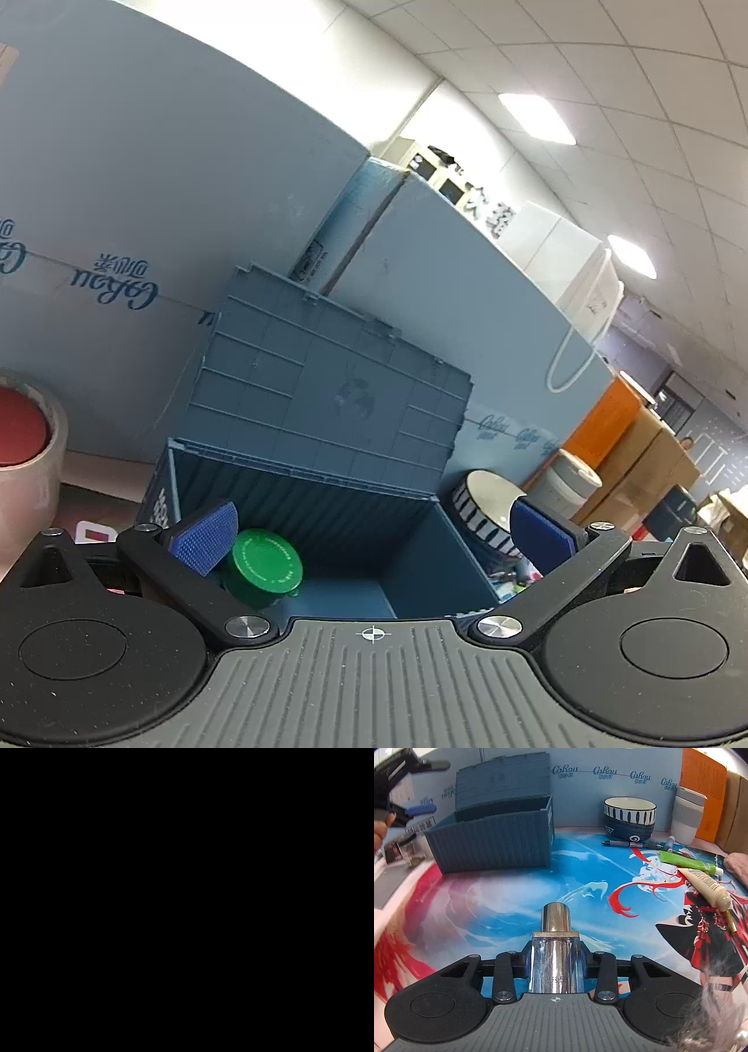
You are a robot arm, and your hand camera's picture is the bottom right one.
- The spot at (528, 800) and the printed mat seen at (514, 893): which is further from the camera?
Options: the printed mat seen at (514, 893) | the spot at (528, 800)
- the spot at (528, 800)
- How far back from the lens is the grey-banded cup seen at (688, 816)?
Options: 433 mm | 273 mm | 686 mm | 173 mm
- 273 mm
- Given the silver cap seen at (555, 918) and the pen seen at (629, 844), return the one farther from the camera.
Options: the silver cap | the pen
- the pen
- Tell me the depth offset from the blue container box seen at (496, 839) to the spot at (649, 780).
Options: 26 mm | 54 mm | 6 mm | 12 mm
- 54 mm
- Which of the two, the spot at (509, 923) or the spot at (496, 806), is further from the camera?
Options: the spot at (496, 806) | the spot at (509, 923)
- the spot at (496, 806)
